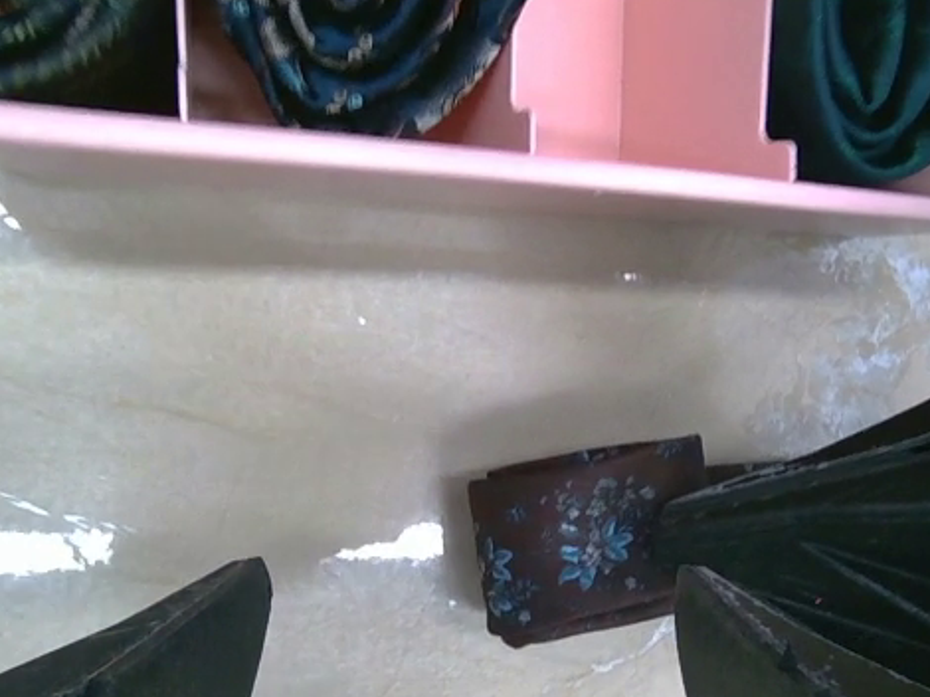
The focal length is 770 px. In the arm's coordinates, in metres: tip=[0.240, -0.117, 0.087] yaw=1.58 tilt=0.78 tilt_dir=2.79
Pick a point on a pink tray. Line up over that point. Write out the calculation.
Pink tray: pixel (620, 103)
Where the gripper would land: (388, 505)
Offset right in the picture ≈ 0.069 m
Offset up in the picture ≈ 0.117 m
Picture right, in the arm's axes = (cos(yaw), sin(yaw)) = (cos(1.58), sin(1.58)) = (-0.009, 1.000)
Picture up, in the arm's axes = (-sin(yaw), cos(yaw)) = (-1.000, -0.009)
Move = offset right × picture right + offset up × picture up = 0.069 × (-0.009, 1.000) + 0.117 × (-1.000, -0.009) = (-0.118, 0.068) m
Target = tip + move = (0.240, -0.117) + (-0.118, 0.068) = (0.122, -0.049) m
Distance to move = √((-0.118)² + 0.068²) = 0.136 m
Already lined up (within 0.02 m)? 0.136 ≥ 0.02, so no
